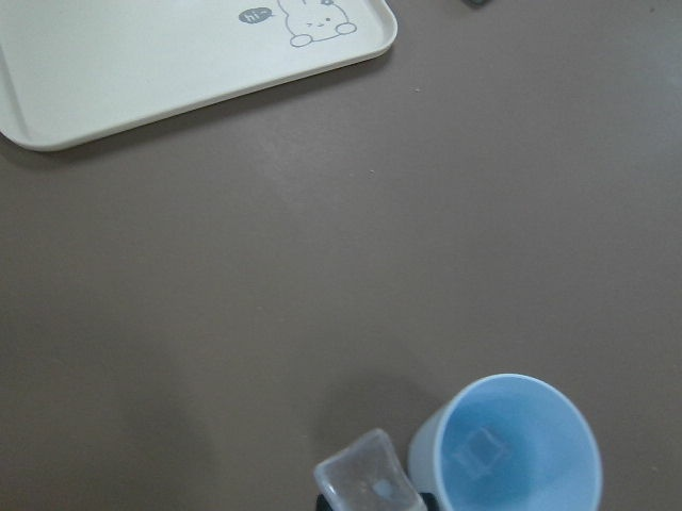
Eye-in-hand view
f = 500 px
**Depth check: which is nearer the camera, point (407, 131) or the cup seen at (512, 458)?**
In the comparison between point (407, 131) and the cup seen at (512, 458), the closer to the camera is the cup seen at (512, 458).

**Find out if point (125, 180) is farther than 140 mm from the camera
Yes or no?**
Yes.

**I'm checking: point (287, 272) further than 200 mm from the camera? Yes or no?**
Yes.

